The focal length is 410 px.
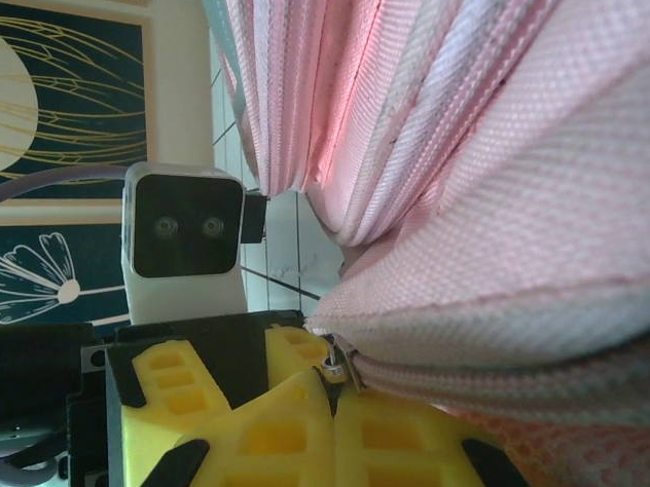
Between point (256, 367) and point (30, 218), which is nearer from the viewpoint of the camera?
point (256, 367)

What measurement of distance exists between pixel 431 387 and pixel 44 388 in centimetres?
20.1

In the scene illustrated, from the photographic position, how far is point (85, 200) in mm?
688

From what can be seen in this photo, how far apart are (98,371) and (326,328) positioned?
0.115m

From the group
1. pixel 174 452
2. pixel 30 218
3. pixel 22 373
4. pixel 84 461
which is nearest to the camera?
pixel 174 452

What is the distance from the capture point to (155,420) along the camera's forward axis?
0.099m

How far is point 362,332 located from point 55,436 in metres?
0.208

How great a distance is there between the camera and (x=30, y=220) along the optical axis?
0.658m

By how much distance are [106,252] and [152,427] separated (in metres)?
0.694

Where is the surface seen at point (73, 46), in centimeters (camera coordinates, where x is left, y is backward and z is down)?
(42.1, -67.6, -33.0)

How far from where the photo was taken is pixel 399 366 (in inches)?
2.78

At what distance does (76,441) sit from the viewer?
0.142 m

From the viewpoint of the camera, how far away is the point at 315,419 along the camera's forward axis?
0.068 m

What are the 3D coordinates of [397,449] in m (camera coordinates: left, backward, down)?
(-0.013, -0.070, 0.036)

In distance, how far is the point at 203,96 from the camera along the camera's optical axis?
2.456 feet

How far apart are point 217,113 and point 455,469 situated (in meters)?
0.694

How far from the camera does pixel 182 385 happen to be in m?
0.115

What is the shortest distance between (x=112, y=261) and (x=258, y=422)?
731 millimetres

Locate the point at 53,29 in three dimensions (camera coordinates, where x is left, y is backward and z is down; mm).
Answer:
(446, -664, -353)

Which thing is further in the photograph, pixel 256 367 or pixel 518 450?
pixel 256 367

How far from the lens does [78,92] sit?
68.0 cm

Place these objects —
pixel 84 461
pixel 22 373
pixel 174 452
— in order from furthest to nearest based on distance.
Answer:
1. pixel 22 373
2. pixel 84 461
3. pixel 174 452

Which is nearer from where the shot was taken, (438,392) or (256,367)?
(438,392)
